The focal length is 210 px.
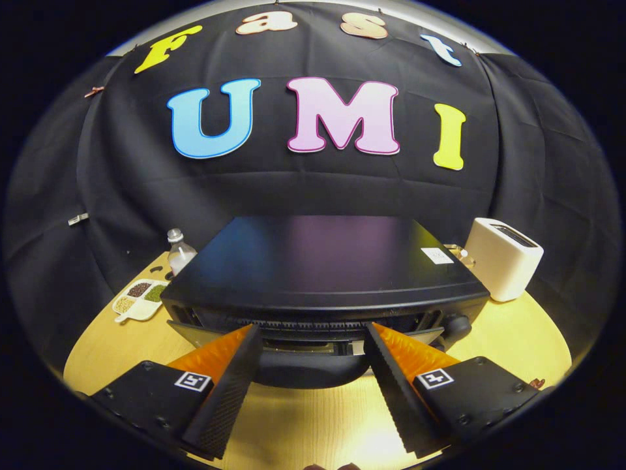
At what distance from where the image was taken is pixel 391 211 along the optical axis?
709 mm

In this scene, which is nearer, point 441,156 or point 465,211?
point 441,156

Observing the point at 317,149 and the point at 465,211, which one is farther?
the point at 465,211

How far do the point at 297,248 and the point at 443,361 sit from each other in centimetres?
19.7

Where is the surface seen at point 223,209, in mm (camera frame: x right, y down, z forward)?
(-294, -98, 662)

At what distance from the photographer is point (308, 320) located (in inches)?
6.01

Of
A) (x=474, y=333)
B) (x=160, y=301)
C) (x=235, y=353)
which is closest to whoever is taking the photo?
(x=235, y=353)

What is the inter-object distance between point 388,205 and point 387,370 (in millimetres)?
686

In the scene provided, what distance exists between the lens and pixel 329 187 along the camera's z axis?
26.24 inches

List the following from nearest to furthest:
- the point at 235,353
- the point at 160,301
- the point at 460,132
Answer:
the point at 235,353 < the point at 160,301 < the point at 460,132

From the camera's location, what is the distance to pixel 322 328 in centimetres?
15.6

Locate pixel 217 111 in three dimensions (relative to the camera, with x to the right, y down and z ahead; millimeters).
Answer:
(-301, -455, 524)

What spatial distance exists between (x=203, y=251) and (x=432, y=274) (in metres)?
0.260

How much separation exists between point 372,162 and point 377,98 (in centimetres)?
26.8

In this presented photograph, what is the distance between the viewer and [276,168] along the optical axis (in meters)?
0.631

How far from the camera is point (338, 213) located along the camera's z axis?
2.298 ft

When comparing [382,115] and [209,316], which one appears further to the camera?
[382,115]

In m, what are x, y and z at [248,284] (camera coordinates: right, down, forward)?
(-0.058, 0.050, 0.181)

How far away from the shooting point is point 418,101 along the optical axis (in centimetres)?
54.7

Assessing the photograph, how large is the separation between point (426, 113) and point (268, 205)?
0.688 meters

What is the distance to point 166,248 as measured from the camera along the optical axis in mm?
665

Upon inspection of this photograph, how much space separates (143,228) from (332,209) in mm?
692

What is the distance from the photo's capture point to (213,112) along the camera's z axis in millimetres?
522
